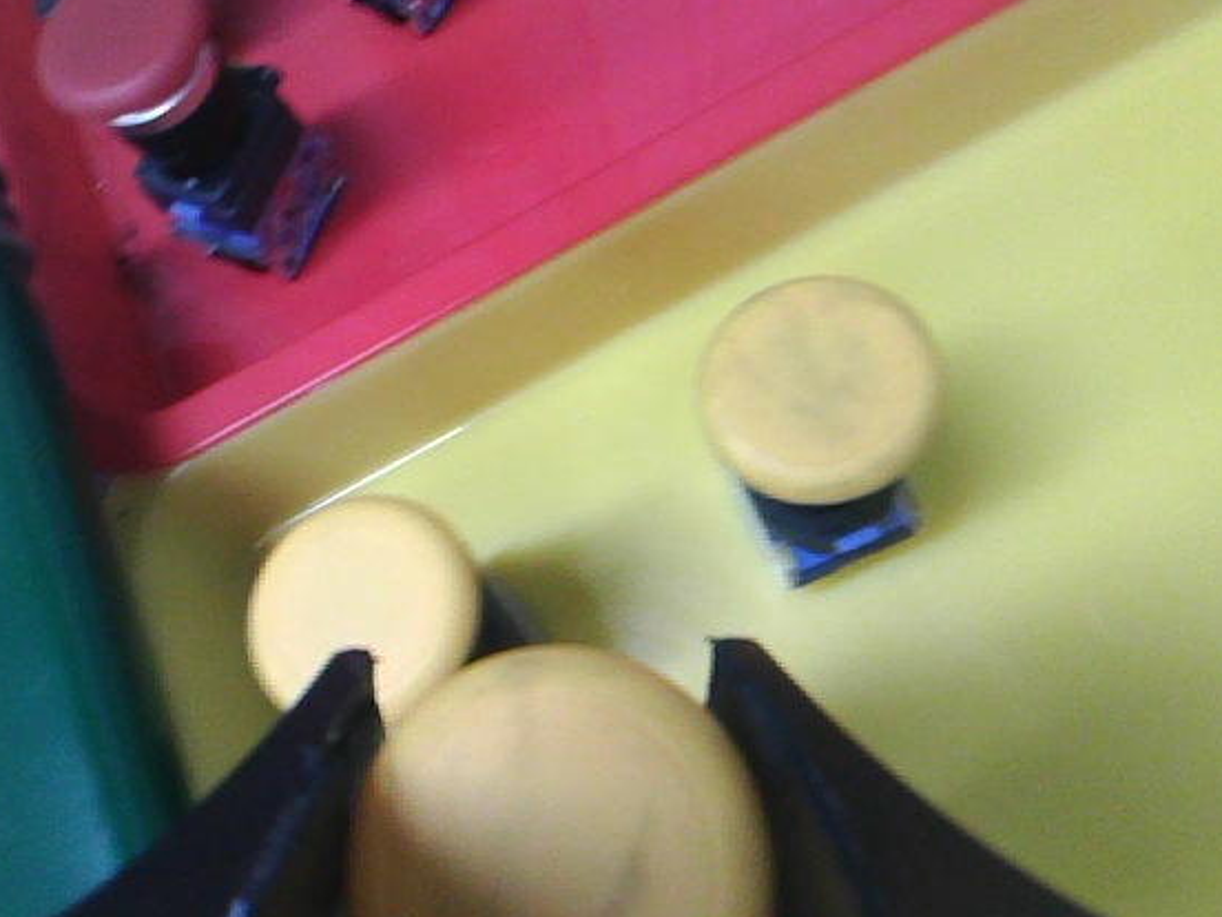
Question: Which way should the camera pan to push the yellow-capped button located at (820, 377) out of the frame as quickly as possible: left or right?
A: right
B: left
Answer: B

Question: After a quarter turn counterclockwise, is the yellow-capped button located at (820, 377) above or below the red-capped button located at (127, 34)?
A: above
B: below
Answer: A

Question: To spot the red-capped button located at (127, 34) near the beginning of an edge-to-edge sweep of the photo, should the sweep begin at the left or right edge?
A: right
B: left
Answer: B

